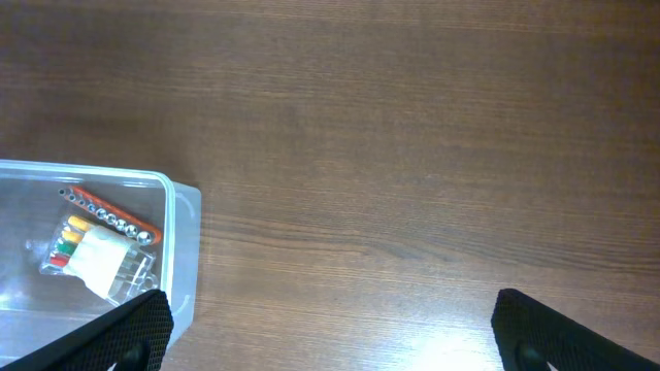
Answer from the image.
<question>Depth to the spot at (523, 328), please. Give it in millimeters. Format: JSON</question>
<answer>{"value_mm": 80}</answer>
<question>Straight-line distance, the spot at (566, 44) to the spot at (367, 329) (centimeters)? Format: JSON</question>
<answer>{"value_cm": 41.4}</answer>
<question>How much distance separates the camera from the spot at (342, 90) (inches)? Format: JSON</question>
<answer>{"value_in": 15.8}</answer>
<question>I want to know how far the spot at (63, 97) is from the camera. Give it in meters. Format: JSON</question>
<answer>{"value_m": 0.406}</answer>
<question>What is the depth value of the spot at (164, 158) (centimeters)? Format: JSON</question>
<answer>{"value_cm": 40.0}</answer>
